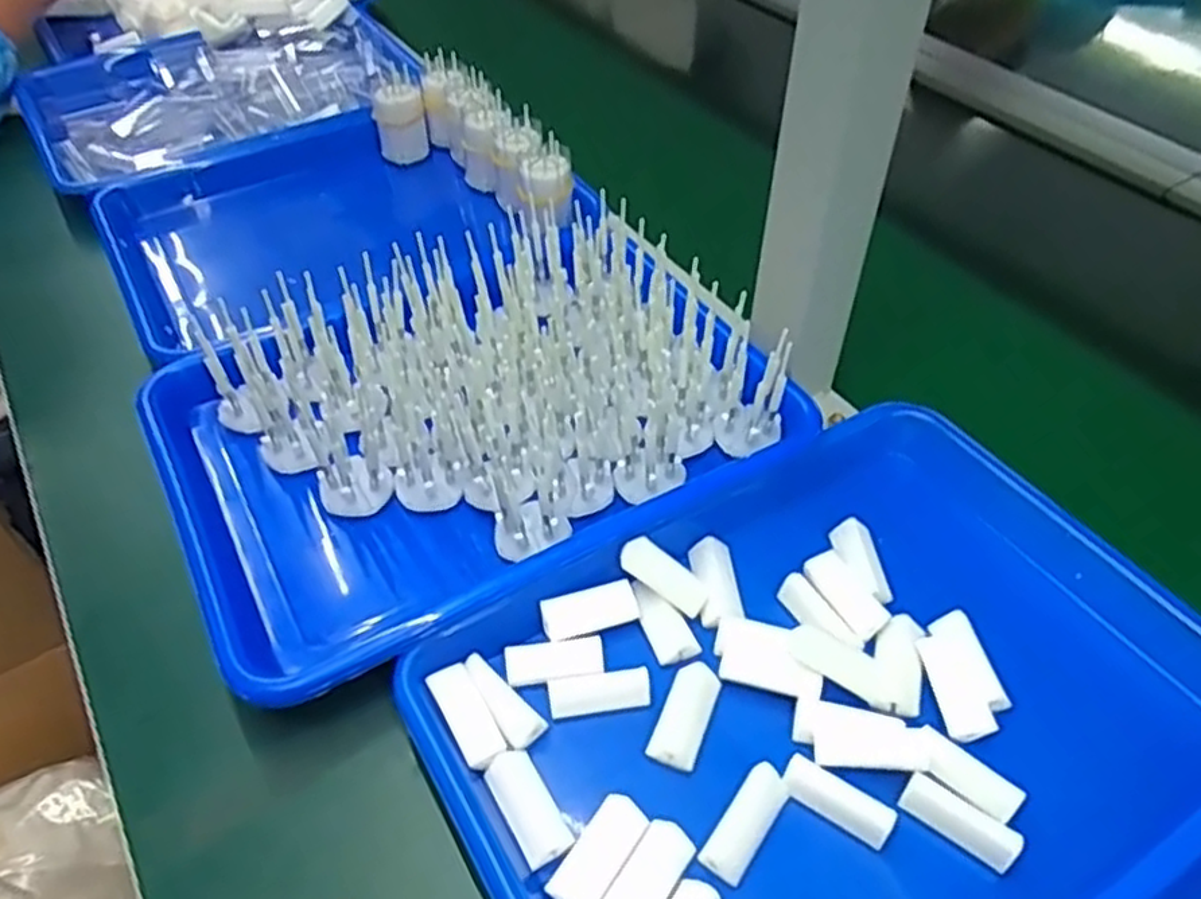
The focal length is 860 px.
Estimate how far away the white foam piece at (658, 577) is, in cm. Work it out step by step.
Opposite edges: (624, 545), (704, 605)
True size ≈ 4.9 cm
Apparent size = sqrt((704 - 624)^2 + (605 - 545)^2) = 100 px
Depth = focal length * true size / apparent size = 860 * 4.9 / 100 = 42.1 cm
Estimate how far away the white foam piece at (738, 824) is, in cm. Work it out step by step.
Opposite edges: (776, 769), (715, 875)
True size ≈ 5.0 cm
Apparent size = sqrt((776 - 715)^2 + (875 - 769)^2) = 122 px
Depth = focal length * true size / apparent size = 860 * 5.0 / 122 = 35.2 cm
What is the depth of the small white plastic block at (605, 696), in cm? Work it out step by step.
Opposite edges: (548, 700), (650, 686)
True size ≈ 4.6 cm
Apparent size = sqrt((650 - 548)^2 + (700 - 686)^2) = 103 px
Depth = focal length * true size / apparent size = 860 * 4.6 / 103 = 38.4 cm
